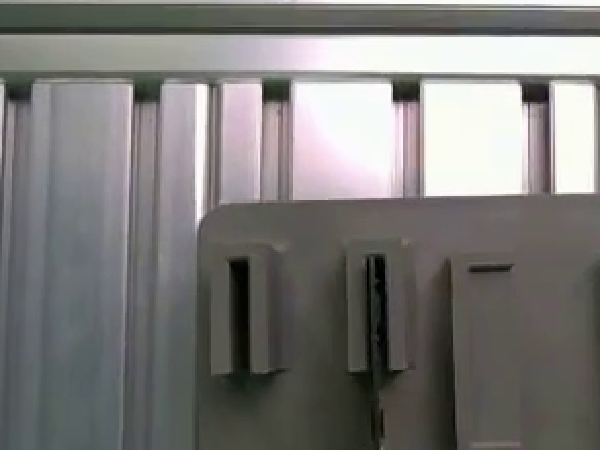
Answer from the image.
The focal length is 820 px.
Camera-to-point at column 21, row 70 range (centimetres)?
25.5 centimetres

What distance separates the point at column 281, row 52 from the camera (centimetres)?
24.9 centimetres

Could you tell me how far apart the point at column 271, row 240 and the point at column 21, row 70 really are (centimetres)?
9.2 centimetres

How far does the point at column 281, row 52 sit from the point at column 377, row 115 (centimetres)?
3.5 centimetres

